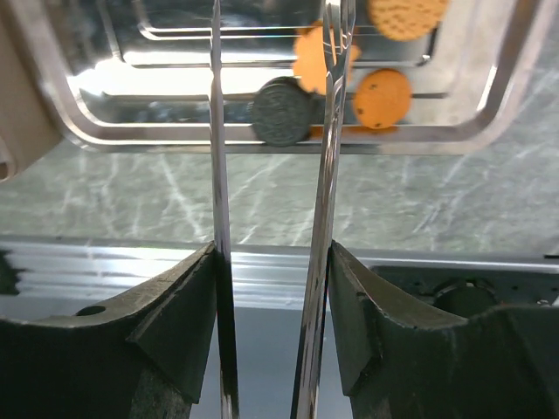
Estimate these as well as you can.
In this image, the depth of the point at column 184, row 99 is roughly 263 mm.
Looking through the camera, the point at column 402, row 285 is about 361 mm away.
Measured from the camera, the point at column 165, row 142 is 276 mm away.
